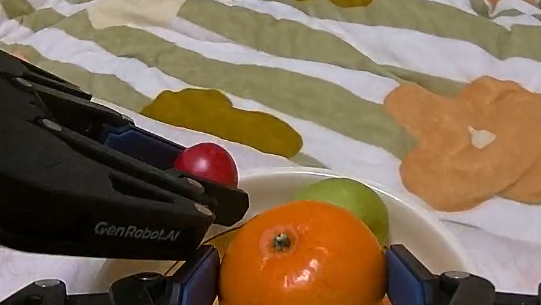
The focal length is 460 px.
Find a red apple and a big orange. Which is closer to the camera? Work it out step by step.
Red apple: at (207, 159), depth ≈ 21.2 cm
Big orange: at (303, 273), depth ≈ 11.7 cm
Comparison: 11.7 < 21.2
Closer: big orange
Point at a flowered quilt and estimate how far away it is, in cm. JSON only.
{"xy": [529, 95], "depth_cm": 60.7}
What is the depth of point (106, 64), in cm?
76.9
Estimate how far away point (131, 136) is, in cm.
20.3
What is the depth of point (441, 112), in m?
0.609
